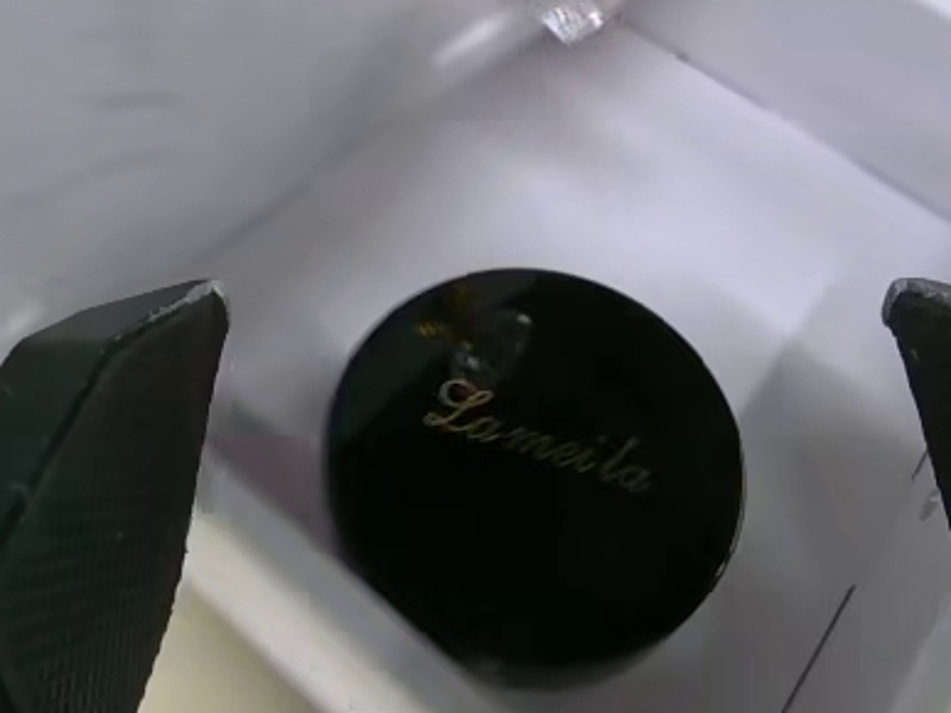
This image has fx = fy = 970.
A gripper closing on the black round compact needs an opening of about 1.6 in.
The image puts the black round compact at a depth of 3.7 in.
